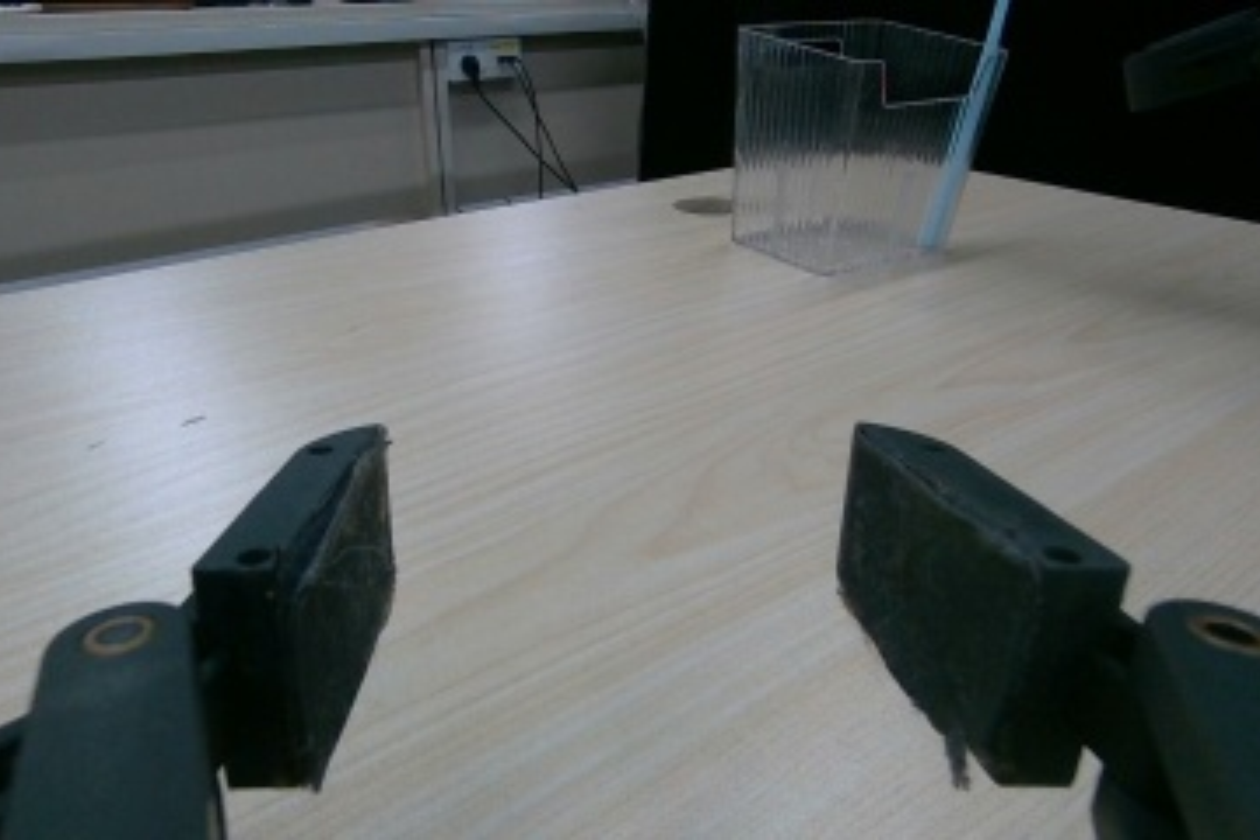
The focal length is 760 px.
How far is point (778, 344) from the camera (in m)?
0.330
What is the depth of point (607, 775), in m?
0.153
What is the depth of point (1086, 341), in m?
0.333
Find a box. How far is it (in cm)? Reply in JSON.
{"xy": [855, 141], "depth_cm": 36.2}
